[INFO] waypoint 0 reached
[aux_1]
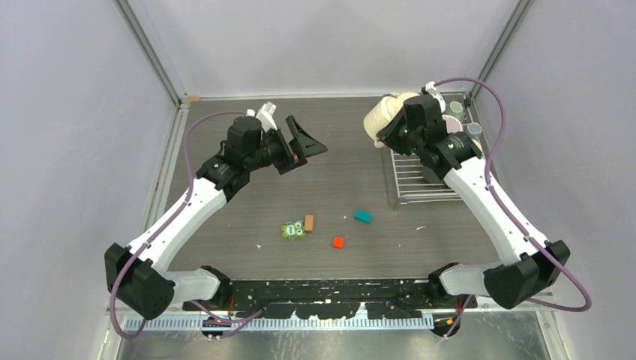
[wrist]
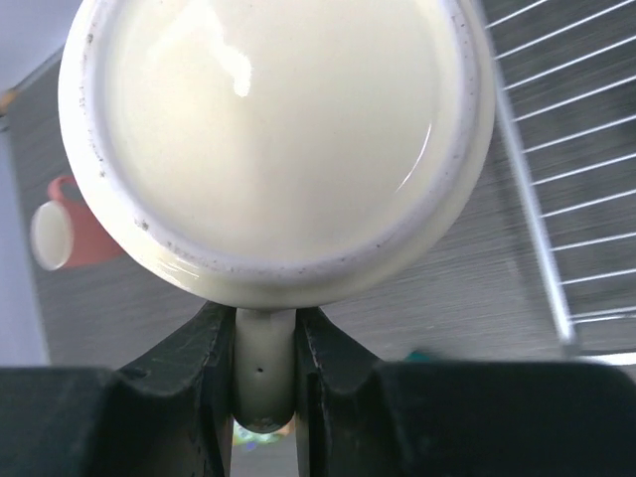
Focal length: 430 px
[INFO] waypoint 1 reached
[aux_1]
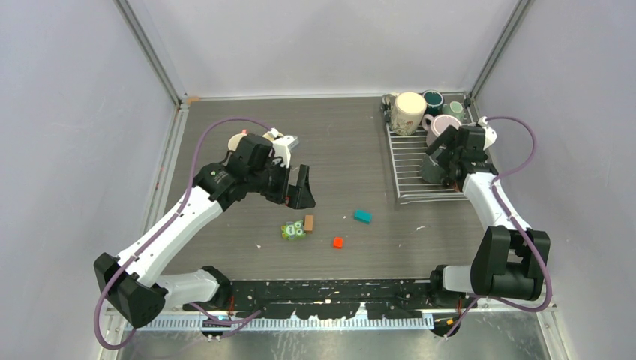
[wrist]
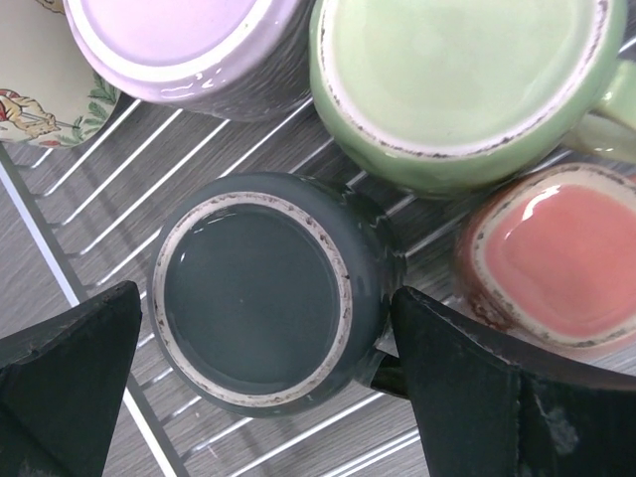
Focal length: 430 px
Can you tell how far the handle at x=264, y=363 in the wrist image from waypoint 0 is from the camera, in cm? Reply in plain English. The distance from the camera to the handle at x=264, y=363 in the wrist image from waypoint 0 is 10.2 cm.
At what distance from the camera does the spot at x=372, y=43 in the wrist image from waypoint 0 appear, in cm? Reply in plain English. The estimated depth of the spot at x=372, y=43 in the wrist image from waypoint 0 from the camera is 9.6 cm.
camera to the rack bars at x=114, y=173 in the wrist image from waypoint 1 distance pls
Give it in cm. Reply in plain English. The camera's distance to the rack bars at x=114, y=173 in the wrist image from waypoint 1 comes out to 30.0 cm.
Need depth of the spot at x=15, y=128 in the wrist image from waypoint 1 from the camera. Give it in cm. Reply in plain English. The spot at x=15, y=128 in the wrist image from waypoint 1 sits 20.7 cm from the camera.
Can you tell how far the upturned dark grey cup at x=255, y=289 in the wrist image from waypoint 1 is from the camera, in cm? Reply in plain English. From where the picture was taken, the upturned dark grey cup at x=255, y=289 in the wrist image from waypoint 1 is about 12.8 cm away.
